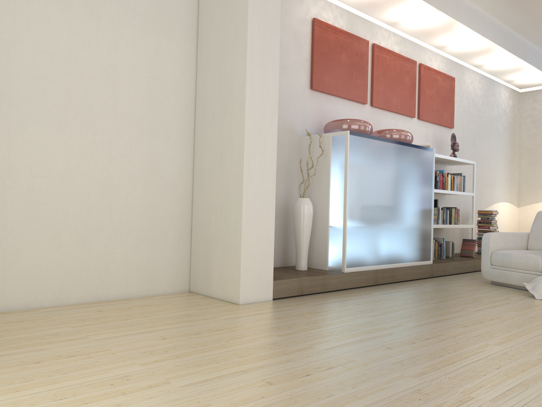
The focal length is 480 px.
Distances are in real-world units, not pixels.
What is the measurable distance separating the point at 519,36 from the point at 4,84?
23.9 ft

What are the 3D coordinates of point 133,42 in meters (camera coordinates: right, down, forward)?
(-1.13, -1.32, 3.95)

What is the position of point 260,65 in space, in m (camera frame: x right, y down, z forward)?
(-0.08, -1.13, 3.92)

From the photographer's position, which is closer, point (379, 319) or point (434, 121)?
point (379, 319)

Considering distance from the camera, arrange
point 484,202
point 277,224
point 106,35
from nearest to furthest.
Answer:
1. point 106,35
2. point 277,224
3. point 484,202

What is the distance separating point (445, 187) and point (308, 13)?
3.00m

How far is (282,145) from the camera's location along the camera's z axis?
16.7 ft

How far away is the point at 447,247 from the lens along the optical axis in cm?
675

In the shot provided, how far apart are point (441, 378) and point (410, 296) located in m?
2.25

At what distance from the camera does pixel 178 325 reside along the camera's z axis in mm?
3084

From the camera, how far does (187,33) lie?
4301mm

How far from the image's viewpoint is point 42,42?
3.48 metres

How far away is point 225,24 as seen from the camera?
4052 millimetres

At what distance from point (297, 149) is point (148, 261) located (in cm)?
205

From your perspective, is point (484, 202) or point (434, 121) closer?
point (434, 121)

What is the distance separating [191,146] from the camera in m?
4.33

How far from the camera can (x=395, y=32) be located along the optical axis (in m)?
6.47

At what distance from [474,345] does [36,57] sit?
11.4ft

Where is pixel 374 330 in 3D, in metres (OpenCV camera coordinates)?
(0.66, 0.81, 3.10)

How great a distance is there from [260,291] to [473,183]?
447cm

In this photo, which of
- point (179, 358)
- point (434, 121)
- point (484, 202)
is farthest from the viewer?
point (484, 202)

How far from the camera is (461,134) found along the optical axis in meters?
7.74
